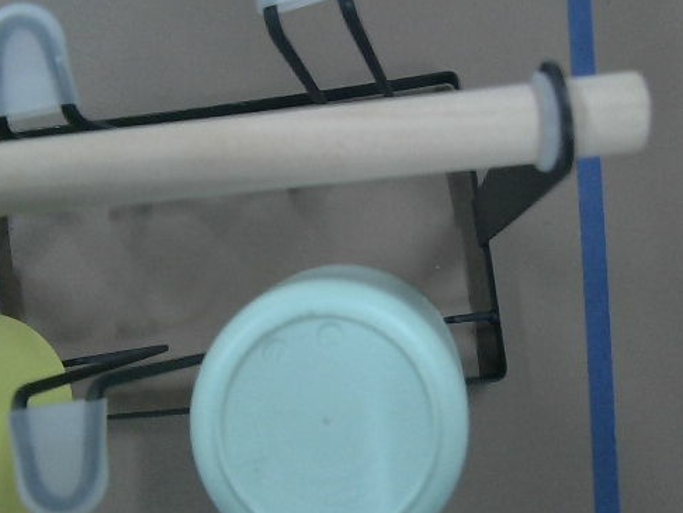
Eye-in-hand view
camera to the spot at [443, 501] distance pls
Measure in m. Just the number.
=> 0.133
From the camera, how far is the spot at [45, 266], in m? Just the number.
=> 0.306
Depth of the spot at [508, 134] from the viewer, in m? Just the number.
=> 0.106
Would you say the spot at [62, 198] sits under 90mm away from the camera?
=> no
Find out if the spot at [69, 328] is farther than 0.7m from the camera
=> no
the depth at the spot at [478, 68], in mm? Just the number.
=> 290
